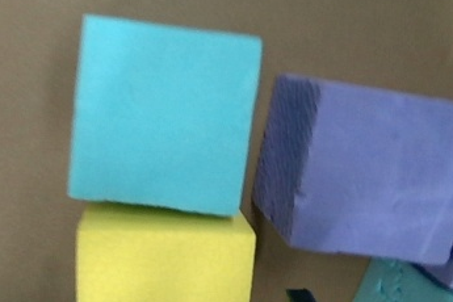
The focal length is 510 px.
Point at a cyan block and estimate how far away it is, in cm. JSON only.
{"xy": [167, 92], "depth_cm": 16.5}
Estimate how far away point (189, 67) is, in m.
0.164
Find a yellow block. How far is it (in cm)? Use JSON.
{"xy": [163, 276], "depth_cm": 15.9}
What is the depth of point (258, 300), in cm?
24.2
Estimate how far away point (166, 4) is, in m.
0.221
